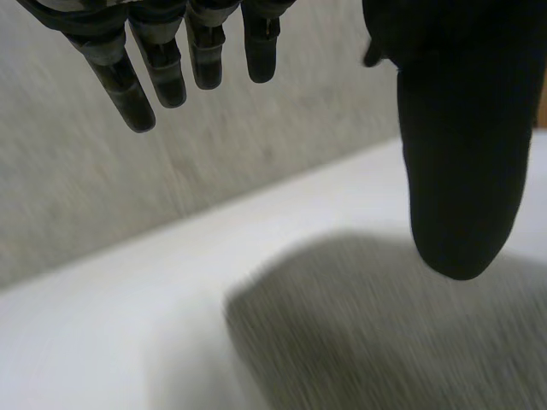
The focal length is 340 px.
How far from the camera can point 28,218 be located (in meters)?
0.555

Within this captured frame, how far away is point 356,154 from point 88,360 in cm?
69.4

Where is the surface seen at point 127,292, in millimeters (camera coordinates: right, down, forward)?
(-201, 116, 457)

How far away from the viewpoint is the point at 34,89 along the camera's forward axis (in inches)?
20.69

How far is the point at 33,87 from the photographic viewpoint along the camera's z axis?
20.68 inches

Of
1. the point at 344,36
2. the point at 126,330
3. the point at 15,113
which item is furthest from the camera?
the point at 344,36

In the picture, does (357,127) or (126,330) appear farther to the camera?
(357,127)

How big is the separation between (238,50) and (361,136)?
1.190 feet

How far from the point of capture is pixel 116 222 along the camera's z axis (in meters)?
0.618

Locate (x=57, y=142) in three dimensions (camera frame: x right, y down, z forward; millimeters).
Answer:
(-360, -109, 553)

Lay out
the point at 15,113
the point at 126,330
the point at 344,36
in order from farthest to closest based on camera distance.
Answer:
the point at 344,36 > the point at 15,113 > the point at 126,330

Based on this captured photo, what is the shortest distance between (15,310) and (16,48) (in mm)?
394

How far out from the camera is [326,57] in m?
0.748

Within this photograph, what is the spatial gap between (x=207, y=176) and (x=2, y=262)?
1.223 feet

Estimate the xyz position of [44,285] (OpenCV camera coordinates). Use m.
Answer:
(-0.373, 0.127, 0.541)

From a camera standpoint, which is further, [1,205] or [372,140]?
[372,140]

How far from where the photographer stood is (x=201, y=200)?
683 mm

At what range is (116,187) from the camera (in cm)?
60.7

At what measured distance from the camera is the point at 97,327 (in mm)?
396

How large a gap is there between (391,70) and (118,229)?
0.736 m

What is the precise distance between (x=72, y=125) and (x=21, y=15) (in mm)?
167

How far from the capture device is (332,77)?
0.766 metres
